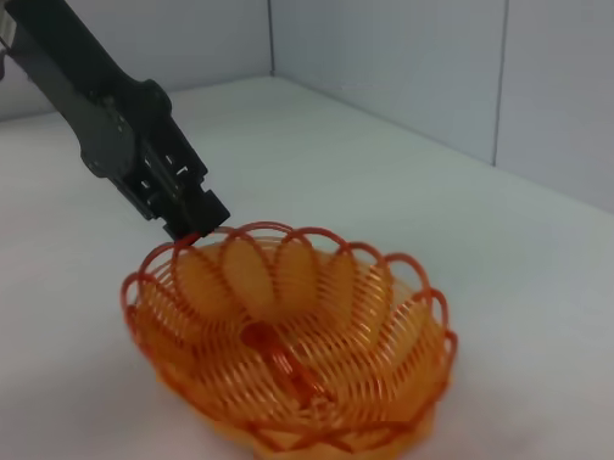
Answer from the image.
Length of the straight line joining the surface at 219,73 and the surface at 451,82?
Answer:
34.4 centimetres
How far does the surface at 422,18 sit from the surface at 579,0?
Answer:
17.2 centimetres
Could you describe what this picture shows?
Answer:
A woven orange basket with a looped rim and a reddish-orange object inside sits on a white surface, with a black gripper part reaching in from the upper left.
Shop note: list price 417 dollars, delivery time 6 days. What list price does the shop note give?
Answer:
The list price is 417 dollars.
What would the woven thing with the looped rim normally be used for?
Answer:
Holding or serving small items.
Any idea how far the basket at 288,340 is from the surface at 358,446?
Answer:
11.1 centimetres
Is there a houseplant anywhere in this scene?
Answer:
No, there isn't.
